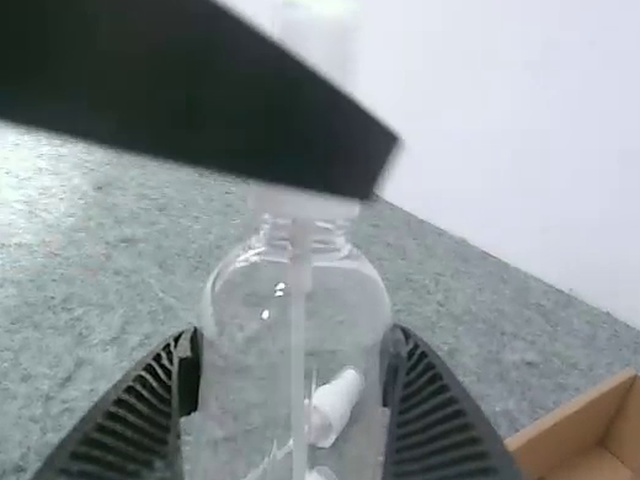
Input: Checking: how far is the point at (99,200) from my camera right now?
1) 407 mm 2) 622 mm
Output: 1) 407 mm
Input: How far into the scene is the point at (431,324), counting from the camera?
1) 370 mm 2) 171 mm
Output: 1) 370 mm
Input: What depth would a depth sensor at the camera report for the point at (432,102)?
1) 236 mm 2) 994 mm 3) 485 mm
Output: 3) 485 mm
